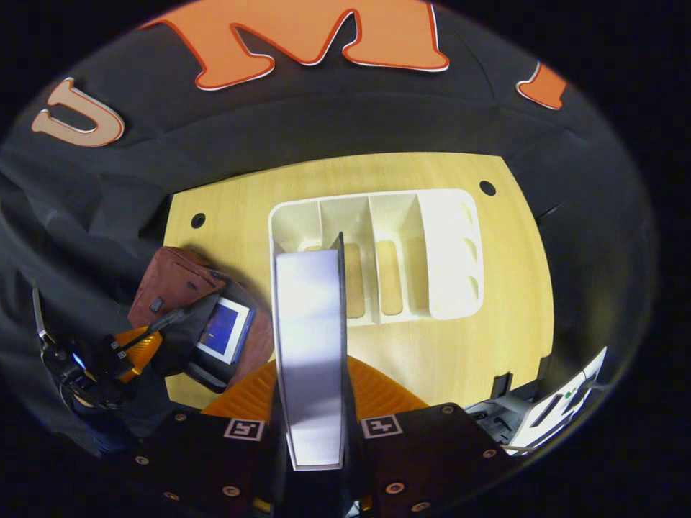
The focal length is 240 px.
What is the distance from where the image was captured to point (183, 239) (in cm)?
56.8

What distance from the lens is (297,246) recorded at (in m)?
0.502

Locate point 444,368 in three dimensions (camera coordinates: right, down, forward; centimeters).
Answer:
(23.2, 26.8, 42.9)

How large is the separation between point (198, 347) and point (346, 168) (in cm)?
63.8

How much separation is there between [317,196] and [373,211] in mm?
216

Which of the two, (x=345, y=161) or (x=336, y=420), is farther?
(x=345, y=161)

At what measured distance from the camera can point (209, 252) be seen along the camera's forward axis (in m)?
0.549

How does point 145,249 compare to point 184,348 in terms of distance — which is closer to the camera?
point 184,348

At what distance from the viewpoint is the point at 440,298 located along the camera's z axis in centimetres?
33.2

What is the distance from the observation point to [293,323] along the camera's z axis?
111 millimetres

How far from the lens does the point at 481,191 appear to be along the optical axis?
0.530 meters

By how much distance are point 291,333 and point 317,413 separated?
0.185 ft

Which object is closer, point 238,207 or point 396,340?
point 396,340

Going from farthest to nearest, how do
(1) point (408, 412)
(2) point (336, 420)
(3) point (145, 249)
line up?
(3) point (145, 249)
(2) point (336, 420)
(1) point (408, 412)

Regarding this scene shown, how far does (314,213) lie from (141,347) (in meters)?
0.366

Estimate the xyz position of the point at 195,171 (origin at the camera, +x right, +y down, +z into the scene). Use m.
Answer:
(-0.382, -0.270, 0.476)

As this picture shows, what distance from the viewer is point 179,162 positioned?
40.7 centimetres

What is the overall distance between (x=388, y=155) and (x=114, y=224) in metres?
0.868

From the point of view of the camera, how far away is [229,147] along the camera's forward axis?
1.337 ft

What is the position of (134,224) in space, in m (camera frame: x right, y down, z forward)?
(-0.661, -0.135, 0.501)

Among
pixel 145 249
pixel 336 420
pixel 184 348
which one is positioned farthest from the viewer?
pixel 145 249

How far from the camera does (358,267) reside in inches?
19.29

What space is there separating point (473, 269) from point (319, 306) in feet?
1.016
